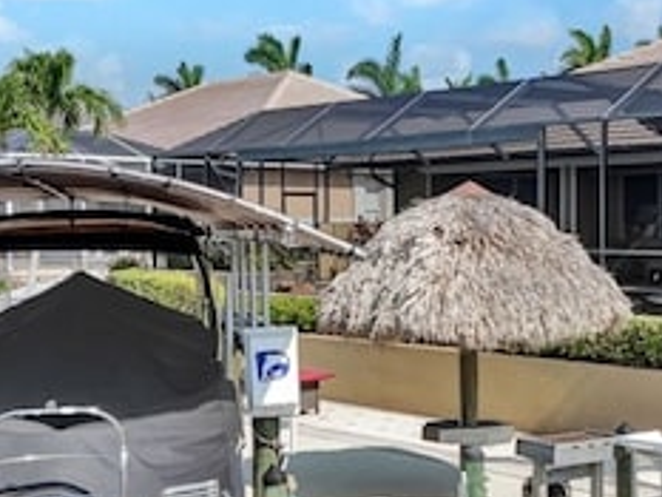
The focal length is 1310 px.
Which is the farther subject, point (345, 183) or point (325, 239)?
point (345, 183)

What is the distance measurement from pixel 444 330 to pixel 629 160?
37.2 feet

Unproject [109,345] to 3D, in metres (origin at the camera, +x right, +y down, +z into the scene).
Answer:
(-1.64, 0.72, 9.84)

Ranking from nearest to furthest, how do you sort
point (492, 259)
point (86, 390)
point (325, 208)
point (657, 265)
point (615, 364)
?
point (86, 390), point (492, 259), point (615, 364), point (657, 265), point (325, 208)

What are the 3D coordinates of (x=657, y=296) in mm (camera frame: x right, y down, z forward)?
(5111, 755, 20257)

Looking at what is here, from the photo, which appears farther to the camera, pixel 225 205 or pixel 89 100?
pixel 89 100

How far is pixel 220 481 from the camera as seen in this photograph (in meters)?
9.00

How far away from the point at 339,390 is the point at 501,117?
5010 millimetres

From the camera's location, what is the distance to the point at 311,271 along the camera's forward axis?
80.0 feet

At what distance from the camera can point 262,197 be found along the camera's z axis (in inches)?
1137

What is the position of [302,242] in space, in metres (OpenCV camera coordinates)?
(-0.22, -0.04, 10.38)

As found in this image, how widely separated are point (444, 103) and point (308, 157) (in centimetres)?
332

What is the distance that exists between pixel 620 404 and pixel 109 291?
7929 mm

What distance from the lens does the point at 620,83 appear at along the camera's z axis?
61.0 feet

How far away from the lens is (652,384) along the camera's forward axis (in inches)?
621

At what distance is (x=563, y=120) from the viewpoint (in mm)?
18300

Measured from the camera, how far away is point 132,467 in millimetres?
8699

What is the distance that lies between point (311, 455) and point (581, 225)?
10869 mm

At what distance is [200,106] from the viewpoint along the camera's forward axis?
4407cm

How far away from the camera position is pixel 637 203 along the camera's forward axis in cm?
2333

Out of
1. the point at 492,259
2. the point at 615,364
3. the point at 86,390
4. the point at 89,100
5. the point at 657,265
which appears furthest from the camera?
the point at 89,100

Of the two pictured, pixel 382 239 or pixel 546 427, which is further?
pixel 546 427

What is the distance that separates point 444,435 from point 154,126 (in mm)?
32067
